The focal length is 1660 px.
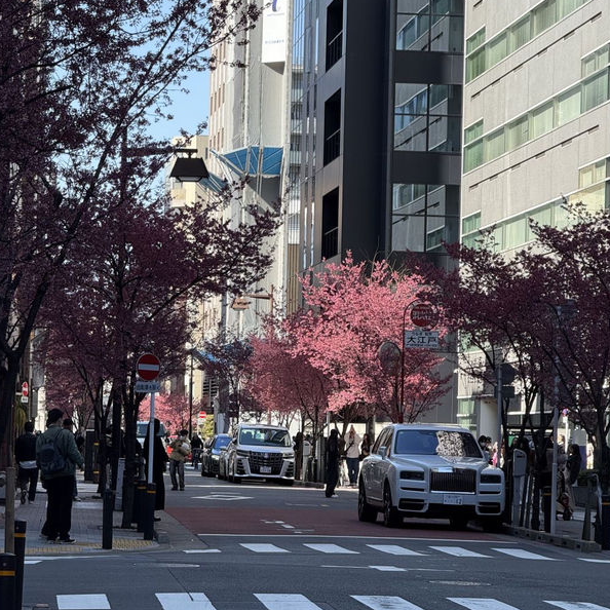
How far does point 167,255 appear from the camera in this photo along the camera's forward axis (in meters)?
28.3

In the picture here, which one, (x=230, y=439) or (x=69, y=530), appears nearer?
(x=69, y=530)

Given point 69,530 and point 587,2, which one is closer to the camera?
point 69,530

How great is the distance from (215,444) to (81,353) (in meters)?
33.9

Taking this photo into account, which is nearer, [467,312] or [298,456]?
[467,312]

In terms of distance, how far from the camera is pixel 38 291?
11580 millimetres

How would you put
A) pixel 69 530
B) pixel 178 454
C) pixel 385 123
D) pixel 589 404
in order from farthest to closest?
1. pixel 385 123
2. pixel 178 454
3. pixel 589 404
4. pixel 69 530

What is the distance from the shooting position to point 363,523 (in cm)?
2984

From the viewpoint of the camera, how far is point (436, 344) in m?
46.0

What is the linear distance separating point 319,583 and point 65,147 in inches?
290

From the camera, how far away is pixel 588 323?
28.3m

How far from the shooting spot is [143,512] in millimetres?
24255

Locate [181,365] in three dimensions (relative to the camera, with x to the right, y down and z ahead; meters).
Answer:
(-2.70, 1.31, 36.18)

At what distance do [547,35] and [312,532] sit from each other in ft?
99.8

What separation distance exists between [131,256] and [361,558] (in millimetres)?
9440

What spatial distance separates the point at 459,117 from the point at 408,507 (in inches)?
1803

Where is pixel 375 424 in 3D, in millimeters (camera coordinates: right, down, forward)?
(2880, 4898, 68003)

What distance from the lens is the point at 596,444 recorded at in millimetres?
39955

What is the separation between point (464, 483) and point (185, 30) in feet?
55.2

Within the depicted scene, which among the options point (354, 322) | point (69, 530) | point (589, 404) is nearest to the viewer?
point (69, 530)

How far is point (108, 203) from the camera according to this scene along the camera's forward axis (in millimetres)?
12949

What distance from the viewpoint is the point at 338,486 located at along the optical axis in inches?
2122

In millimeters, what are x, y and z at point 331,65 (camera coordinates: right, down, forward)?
(1227, -11234, 77831)
